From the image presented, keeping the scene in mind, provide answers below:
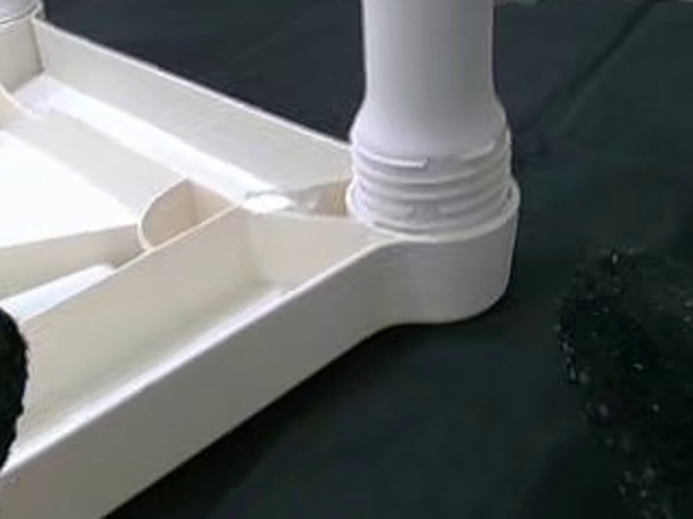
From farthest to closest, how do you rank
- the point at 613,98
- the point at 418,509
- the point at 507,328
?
the point at 613,98 > the point at 507,328 > the point at 418,509

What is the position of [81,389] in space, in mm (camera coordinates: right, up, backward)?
(-77, -38, -257)

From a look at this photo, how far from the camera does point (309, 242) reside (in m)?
0.28

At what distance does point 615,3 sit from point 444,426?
323mm

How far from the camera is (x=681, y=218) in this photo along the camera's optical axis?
0.31 metres

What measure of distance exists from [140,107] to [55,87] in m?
0.07

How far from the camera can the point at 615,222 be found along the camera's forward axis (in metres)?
0.31

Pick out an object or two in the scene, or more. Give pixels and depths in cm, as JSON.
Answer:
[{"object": "corner leg", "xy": [429, 9], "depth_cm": 22.7}]

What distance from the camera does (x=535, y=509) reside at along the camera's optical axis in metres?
0.22

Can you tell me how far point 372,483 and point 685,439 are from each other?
14.4 centimetres

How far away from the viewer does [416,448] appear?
22.9 centimetres

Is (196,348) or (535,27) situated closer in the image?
(196,348)

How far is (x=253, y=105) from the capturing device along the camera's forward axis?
0.42 meters

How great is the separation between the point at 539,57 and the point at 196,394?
0.906ft

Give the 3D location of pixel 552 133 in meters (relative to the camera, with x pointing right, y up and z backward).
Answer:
(0.081, 0.050, -0.368)

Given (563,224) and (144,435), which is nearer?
(144,435)

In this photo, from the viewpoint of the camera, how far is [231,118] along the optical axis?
0.34 metres

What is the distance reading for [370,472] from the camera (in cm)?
22.3
